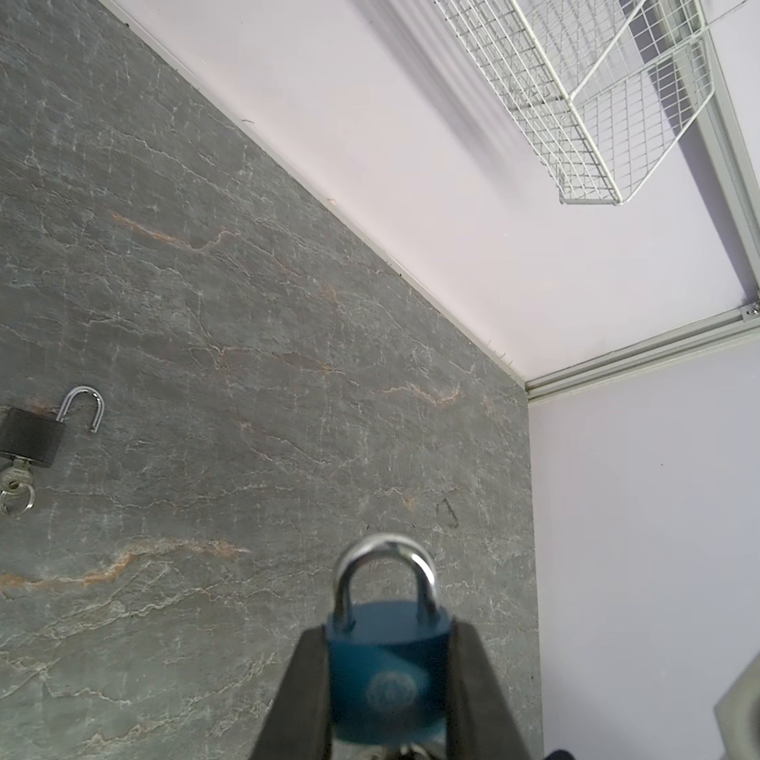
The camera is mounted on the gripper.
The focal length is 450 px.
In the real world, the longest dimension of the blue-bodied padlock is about four centimetres.
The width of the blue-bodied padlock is two centimetres.
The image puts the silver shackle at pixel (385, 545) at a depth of nine centimetres.
